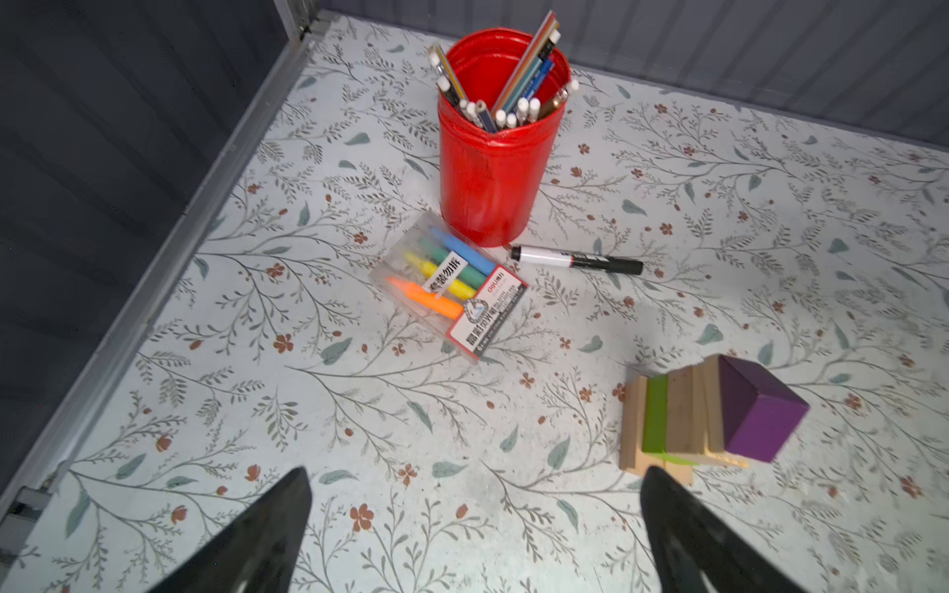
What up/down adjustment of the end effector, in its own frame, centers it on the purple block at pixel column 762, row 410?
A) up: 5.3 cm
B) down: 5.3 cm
B
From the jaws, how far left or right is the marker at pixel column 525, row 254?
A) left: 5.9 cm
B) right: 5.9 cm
B
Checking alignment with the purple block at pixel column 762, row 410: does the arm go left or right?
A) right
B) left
A
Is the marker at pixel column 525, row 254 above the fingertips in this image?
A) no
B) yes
B
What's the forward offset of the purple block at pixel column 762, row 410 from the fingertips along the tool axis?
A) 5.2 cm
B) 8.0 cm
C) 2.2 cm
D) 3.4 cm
B
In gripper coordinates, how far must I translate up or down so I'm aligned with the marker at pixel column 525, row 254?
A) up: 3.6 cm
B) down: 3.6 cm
B
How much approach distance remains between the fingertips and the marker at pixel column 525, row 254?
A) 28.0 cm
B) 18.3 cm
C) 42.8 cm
A
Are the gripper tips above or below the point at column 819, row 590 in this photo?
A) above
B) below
A
